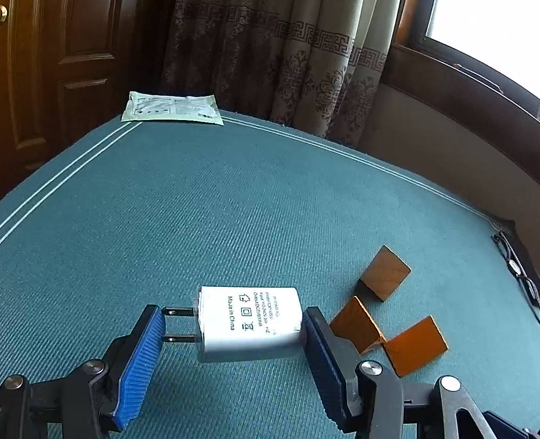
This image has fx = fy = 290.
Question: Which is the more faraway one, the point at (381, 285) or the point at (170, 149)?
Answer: The point at (170, 149)

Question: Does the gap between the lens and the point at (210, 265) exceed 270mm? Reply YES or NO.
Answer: NO

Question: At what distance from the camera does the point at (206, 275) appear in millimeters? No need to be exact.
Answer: 191mm

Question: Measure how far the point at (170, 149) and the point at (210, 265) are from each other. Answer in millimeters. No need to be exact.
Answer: 174mm

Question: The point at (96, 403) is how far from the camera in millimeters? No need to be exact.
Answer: 53mm

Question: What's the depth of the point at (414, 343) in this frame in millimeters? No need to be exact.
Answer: 170mm

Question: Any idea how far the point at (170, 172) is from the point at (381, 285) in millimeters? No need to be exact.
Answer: 222mm

